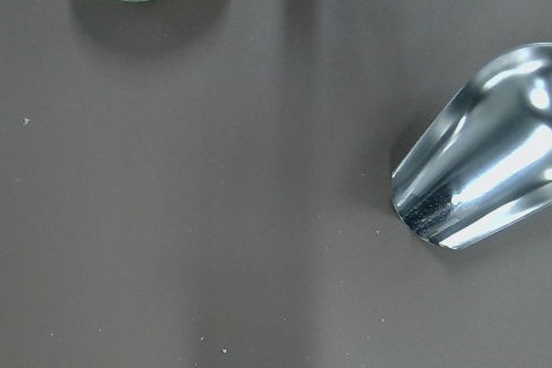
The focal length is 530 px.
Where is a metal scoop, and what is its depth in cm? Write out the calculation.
Position in the image: (529, 130)
Opposite edges: (480, 69), (549, 203)
Apparent size = √((549 − 480)² + (203 − 69)²) = 151 px
True size ≈ 9.7 cm
Depth = focal length × true size / apparent size = 530 × 9.7 / 151 = 34.0 cm
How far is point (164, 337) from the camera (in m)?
0.410
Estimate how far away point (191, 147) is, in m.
0.414
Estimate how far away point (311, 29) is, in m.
0.403
